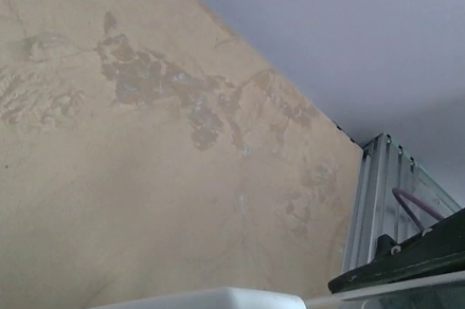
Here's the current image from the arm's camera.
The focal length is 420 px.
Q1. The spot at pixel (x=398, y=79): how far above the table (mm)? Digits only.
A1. 81

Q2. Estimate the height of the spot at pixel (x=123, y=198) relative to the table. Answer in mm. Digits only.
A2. 0

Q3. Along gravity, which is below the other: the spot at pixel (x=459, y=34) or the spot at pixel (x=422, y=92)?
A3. spot at pixel (x=422, y=92)

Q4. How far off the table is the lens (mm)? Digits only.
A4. 273

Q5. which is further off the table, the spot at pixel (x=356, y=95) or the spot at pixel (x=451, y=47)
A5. spot at pixel (x=451, y=47)

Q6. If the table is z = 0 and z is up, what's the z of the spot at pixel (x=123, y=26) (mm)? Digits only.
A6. 0

